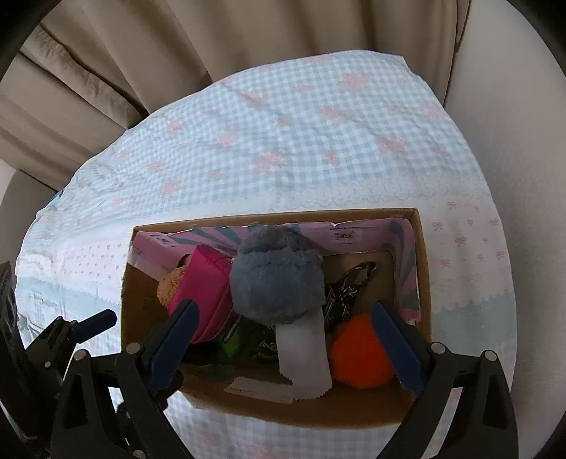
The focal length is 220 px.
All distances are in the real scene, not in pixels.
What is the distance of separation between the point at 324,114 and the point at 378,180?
0.153m

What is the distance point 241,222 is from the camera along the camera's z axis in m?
0.185

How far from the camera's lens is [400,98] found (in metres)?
0.283

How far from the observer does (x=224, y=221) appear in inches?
7.50

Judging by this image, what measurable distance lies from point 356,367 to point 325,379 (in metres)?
0.027

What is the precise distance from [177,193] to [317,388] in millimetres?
368

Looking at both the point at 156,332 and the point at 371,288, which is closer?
the point at 156,332

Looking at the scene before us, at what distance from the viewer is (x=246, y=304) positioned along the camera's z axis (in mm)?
168

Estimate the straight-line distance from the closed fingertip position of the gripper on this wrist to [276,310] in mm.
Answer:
35

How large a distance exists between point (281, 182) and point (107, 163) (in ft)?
2.141

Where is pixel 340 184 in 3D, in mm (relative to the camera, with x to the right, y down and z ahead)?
(76, -76, 275)

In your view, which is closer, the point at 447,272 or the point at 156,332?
the point at 156,332

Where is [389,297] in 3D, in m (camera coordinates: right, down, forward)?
(0.112, 0.058, 0.203)

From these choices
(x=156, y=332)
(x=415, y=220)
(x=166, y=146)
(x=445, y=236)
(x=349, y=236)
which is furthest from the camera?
(x=166, y=146)

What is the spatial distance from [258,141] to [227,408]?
0.361 meters

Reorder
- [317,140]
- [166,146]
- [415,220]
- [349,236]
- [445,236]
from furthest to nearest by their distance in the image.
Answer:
1. [166,146]
2. [317,140]
3. [445,236]
4. [349,236]
5. [415,220]

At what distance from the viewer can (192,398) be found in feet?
0.469

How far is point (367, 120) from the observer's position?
0.945 ft

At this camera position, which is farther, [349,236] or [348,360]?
[349,236]

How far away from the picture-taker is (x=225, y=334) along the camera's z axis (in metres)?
0.214

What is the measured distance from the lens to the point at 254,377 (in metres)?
0.188

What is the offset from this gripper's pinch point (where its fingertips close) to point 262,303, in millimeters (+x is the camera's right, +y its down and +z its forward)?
(-17, 11, 32)

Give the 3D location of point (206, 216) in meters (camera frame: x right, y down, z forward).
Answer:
(-0.118, -0.038, 0.318)

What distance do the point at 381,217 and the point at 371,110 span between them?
0.254 m

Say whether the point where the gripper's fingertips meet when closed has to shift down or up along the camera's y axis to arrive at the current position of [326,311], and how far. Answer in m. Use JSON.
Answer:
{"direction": "down", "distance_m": 0.026}

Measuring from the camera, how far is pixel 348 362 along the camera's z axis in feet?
0.489

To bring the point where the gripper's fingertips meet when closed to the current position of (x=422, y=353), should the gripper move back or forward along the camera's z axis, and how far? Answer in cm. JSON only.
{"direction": "back", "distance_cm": 6.6}
